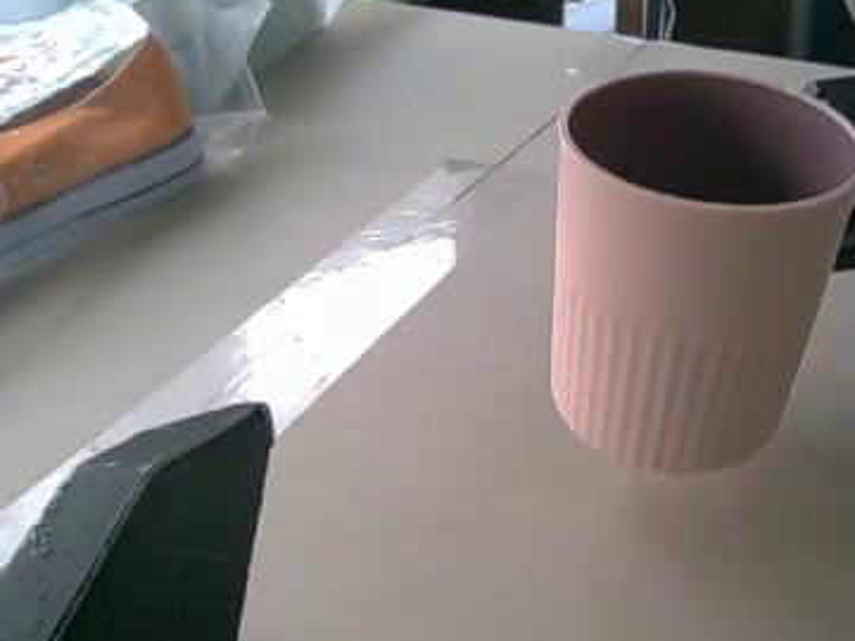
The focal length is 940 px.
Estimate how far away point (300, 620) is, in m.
0.27
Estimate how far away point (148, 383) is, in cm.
37.0
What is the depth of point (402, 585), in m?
0.28
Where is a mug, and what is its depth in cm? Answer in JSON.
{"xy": [668, 267], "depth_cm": 24.2}
